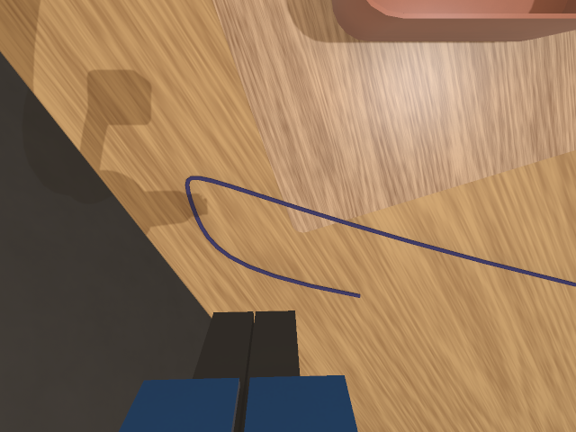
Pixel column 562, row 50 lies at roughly 26.5 cm from the camera.
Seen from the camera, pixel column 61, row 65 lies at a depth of 27.3 cm.
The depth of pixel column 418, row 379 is 37.2 cm.
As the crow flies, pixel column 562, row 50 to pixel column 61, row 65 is 38.3 cm.
